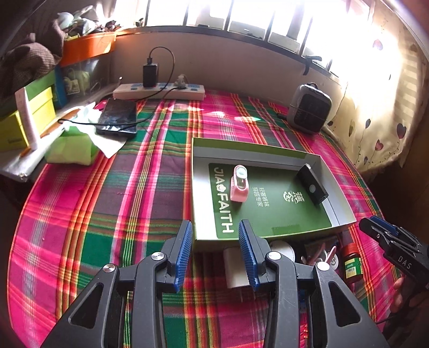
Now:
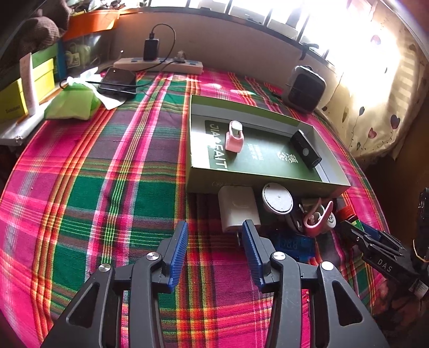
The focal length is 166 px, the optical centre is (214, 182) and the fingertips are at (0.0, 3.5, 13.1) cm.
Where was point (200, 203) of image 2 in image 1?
[206, 262]
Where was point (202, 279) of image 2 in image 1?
[209, 328]
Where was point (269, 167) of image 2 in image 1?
[275, 213]
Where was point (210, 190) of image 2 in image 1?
[215, 249]
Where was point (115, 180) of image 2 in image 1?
[124, 240]
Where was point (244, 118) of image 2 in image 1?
[249, 157]
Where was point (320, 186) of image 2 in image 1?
[324, 231]
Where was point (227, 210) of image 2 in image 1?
[231, 272]
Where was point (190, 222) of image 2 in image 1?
[197, 280]
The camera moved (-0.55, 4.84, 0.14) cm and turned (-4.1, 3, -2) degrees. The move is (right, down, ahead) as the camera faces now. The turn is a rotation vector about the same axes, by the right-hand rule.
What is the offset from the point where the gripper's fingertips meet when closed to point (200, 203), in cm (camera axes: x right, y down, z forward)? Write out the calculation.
Same point in image 1: (206, 262)
Lens distortion: too large to triangulate
Depth ≈ 15.6 cm
Right of the camera = (x - centre x) * depth / focal length = (200 - 214) * 15.6 / 166 = -1.3 cm
Down from the camera = (y - centre y) * depth / focal length = (203 - 182) * 15.6 / 166 = 2.0 cm
From the fingertips = (right, down, depth) - fingertips = (-1.3, 2.0, 15.6) - (0.0, 3.5, 13.1) = (-1.3, -1.5, 2.5) cm
If I closed now, would that point be between the fingertips? no
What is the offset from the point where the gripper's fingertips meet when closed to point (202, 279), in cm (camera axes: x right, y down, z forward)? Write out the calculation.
Same point in image 1: (209, 328)
Lens distortion: too large to triangulate
Depth ≈ 11.4 cm
Right of the camera ≈ -0.9 cm
Down from the camera ≈ 7.7 cm
From the fingertips = (right, down, depth) - fingertips = (-0.9, 7.7, 11.4) - (0.0, 3.5, 13.1) = (-0.9, 4.2, -1.7) cm
If I closed now, would that point be between the fingertips? no
